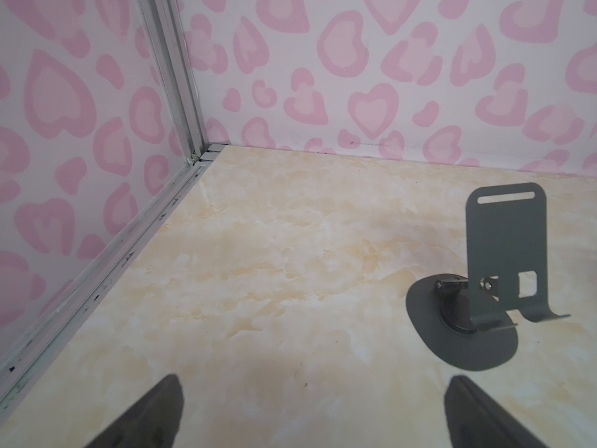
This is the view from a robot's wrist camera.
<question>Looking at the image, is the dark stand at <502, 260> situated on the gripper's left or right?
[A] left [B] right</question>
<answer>B</answer>
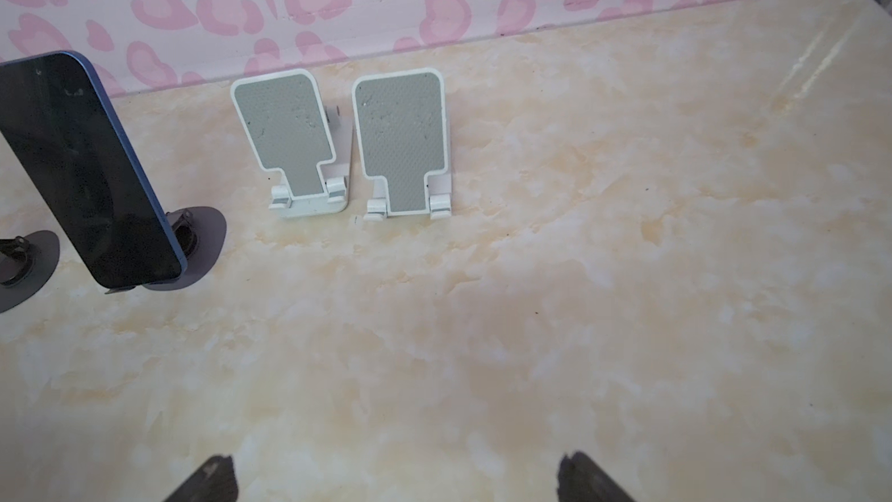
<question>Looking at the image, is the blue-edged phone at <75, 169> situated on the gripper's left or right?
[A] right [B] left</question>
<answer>B</answer>
